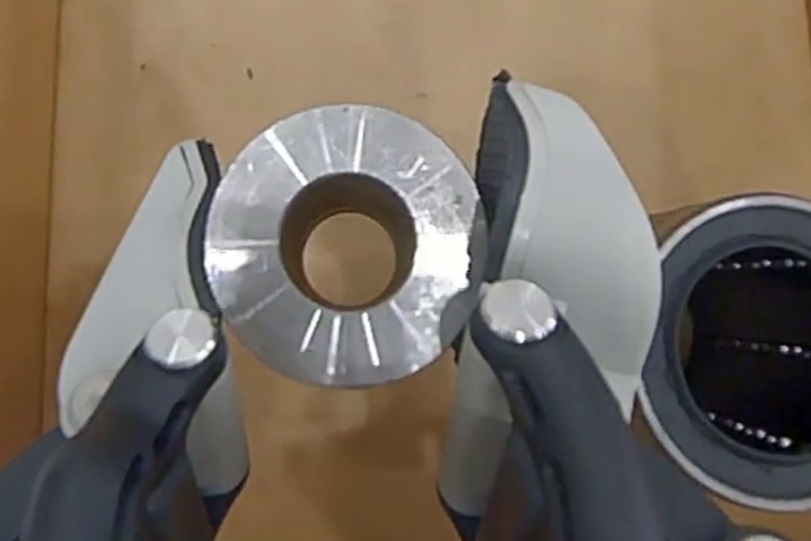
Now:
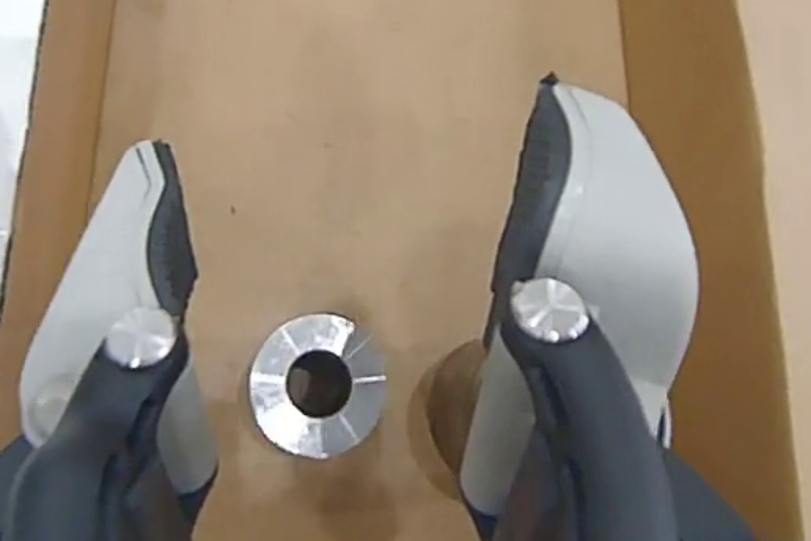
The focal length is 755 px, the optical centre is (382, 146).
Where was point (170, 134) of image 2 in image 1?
out of view
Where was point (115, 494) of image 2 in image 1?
on the gripper
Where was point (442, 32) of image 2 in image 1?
out of view
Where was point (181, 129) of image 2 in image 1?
out of view
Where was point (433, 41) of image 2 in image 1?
out of view
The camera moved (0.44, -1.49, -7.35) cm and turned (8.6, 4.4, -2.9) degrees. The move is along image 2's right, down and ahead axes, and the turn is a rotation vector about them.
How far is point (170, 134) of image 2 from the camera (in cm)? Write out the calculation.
In image 1: out of view, so can't triangulate
Depth: about 27.3 cm
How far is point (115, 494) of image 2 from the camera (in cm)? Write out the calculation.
In image 1: it moves with the camera, so can't triangulate
Depth: about 7.3 cm
